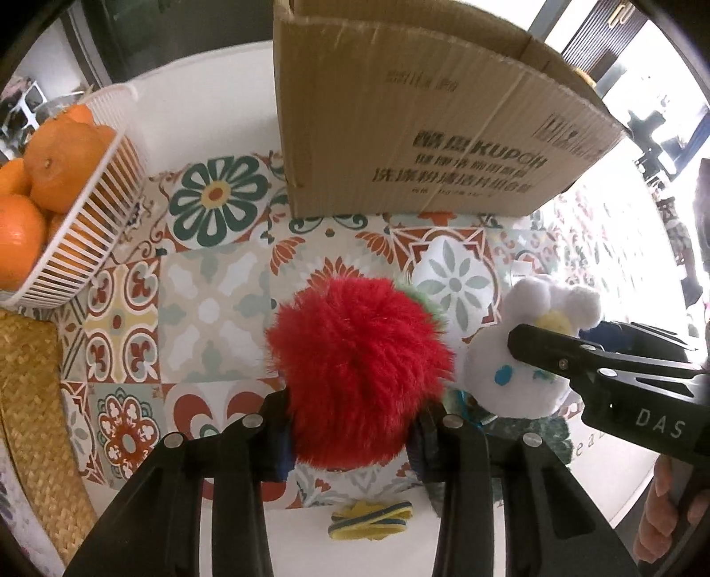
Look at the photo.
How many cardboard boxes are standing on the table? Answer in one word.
One

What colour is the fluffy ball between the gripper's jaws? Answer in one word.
Red

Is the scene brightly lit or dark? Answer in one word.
Bright

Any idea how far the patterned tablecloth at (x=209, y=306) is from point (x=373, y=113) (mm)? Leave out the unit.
162

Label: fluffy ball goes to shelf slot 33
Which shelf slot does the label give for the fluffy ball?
The label says the fluffy ball goes to shelf slot 33.

